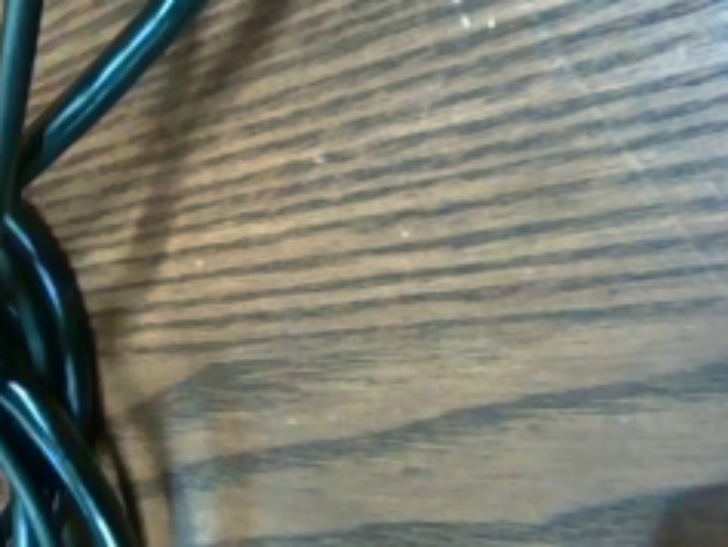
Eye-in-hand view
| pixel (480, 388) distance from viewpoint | 11.3 cm |
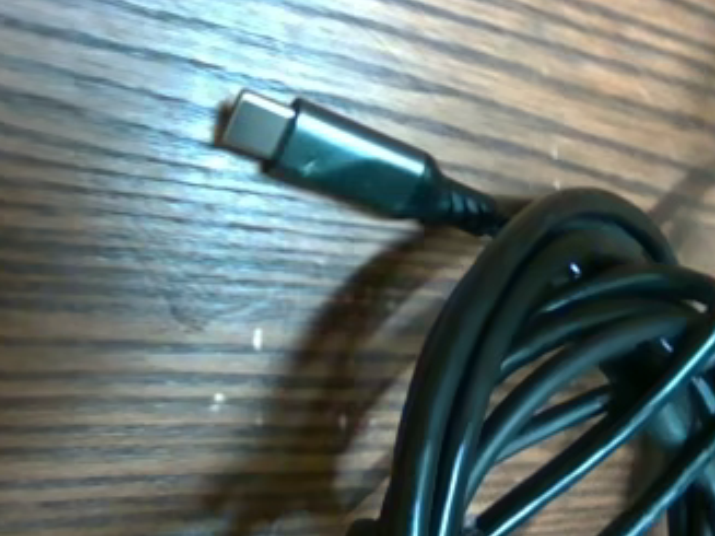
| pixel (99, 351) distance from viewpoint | 10.0 cm |
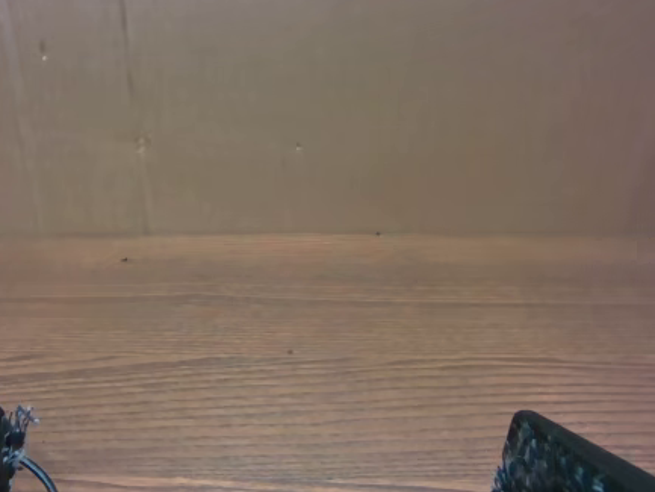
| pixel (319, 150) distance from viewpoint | 60.1 cm |
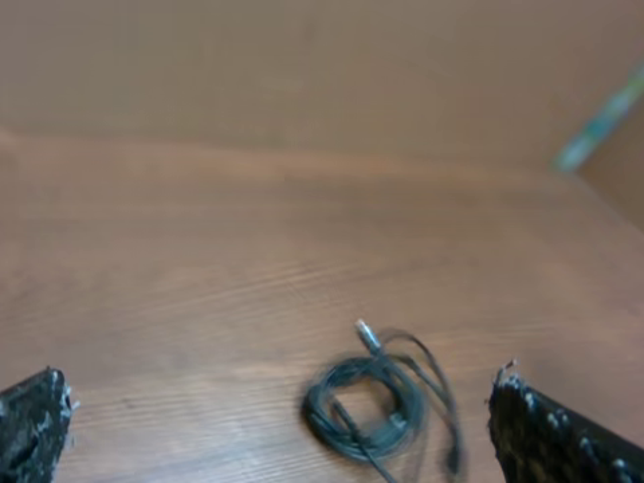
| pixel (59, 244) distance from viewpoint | 43.0 cm |
